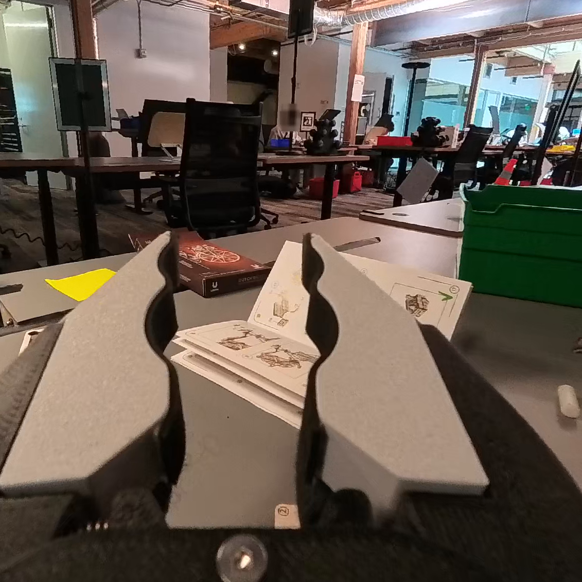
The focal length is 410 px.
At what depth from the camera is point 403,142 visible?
4.760m

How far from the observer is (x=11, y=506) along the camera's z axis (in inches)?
2.21

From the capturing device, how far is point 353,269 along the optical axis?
11.5 cm

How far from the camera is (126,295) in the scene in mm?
97

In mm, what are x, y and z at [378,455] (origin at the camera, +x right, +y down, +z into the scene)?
(13, 26, 69)

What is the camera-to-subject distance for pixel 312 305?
0.111m

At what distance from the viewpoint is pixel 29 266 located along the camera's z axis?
2.491 meters

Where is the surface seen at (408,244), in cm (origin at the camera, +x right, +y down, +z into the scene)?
(18.4, -7.6, 69.8)

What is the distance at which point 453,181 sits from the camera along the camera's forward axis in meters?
4.651

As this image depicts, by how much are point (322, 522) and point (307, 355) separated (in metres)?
0.130

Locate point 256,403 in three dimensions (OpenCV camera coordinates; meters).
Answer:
(-0.024, 0.072, 0.264)

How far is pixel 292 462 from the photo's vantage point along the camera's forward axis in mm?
223

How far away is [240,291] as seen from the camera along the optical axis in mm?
456
